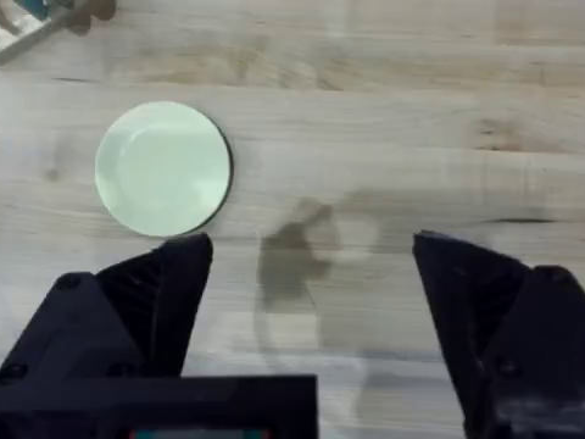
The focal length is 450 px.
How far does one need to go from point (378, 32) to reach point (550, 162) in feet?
0.598

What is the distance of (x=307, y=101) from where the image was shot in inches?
14.97

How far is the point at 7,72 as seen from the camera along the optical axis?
39.9 centimetres

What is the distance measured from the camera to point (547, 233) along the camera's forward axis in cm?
36.3

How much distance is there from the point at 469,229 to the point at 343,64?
177mm

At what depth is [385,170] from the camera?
37.4 centimetres

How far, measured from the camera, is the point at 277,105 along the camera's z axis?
15.04 inches

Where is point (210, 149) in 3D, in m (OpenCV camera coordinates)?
(-0.070, -0.060, 0.385)

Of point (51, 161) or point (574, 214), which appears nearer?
point (574, 214)

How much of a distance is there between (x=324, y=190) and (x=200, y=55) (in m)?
0.159

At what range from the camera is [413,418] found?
14.49 inches

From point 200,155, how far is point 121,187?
0.243 ft

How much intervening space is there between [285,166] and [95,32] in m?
0.205

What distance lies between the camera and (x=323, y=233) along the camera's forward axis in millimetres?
377

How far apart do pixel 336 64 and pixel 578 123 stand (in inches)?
8.23

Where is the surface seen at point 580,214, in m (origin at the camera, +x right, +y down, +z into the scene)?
(0.240, -0.005, 0.362)

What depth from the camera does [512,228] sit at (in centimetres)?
36.5

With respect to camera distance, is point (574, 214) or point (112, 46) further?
point (112, 46)

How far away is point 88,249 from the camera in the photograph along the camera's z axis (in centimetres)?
39.1

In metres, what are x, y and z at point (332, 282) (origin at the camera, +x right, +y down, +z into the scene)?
(0.034, 0.053, 0.375)
